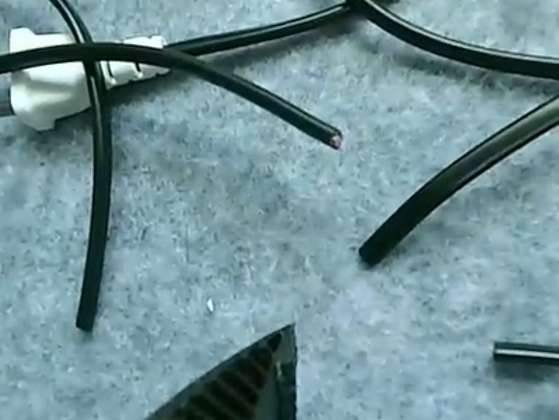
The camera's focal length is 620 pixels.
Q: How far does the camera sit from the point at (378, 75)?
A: 14.8 centimeters
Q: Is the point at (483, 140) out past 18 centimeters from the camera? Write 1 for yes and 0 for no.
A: 0
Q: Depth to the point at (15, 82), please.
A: 16.1 centimeters
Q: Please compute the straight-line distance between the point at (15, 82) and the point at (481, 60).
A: 11.1 centimeters
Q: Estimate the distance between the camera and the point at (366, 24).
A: 15.3 centimeters
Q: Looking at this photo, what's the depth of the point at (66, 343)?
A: 15.6 centimeters
